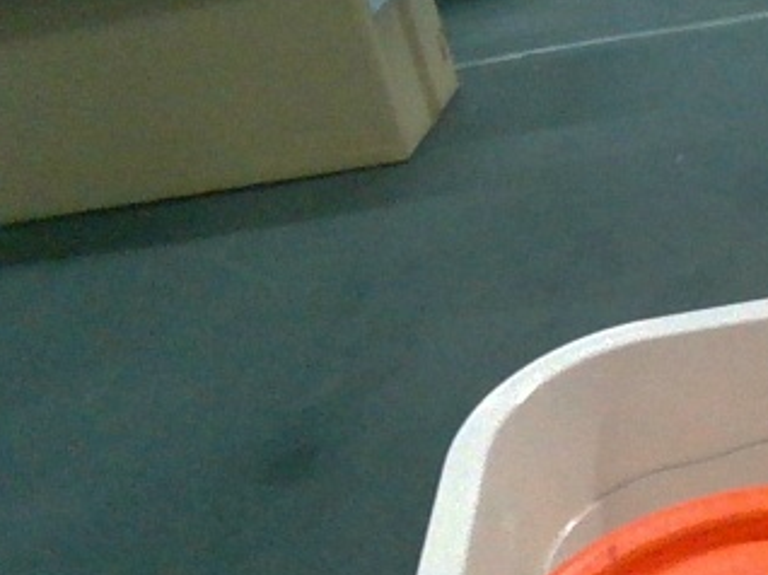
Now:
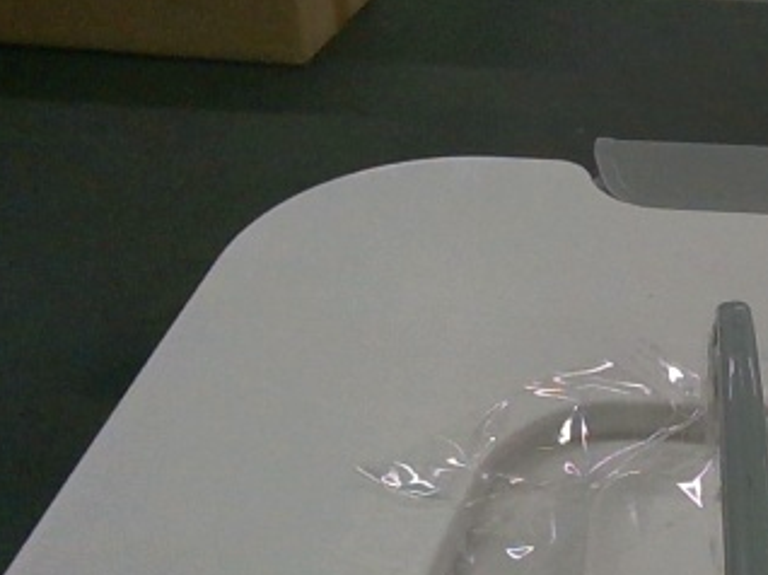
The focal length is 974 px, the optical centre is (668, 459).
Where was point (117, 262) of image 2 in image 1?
[271, 363]
